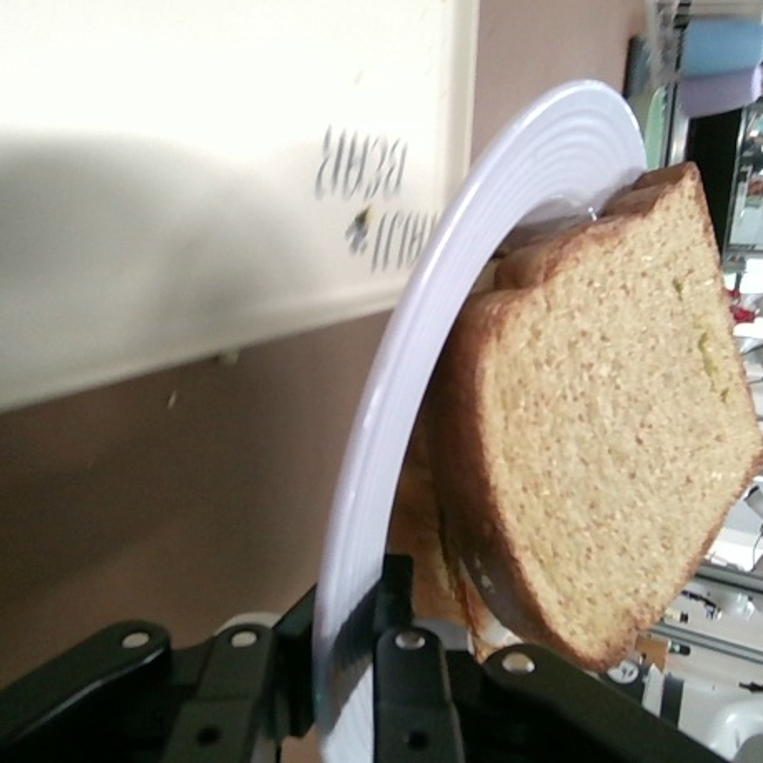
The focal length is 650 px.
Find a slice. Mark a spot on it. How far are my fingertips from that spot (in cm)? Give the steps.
Where the fingertips would meet: at (366, 614), depth ~ 16.4 cm
Slice: at (595, 445), depth ~ 17.1 cm
Ahead = object depth - fingertip depth = 17.1 - 16.4 = 0.7 cm
Right of the fingertips ~ 6.0 cm
Down from the fingertips ~ -4.2 cm
Total distance = sqrt(ahead**2 + right**2 + down**2) = sqrt(0.7**2 + 6.0**2 + (-4.2)**2) = 7.4 cm
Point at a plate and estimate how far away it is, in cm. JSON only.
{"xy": [570, 150], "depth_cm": 17.0}
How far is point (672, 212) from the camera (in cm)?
19.9
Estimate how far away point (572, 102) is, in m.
0.160
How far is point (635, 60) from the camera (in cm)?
87.1
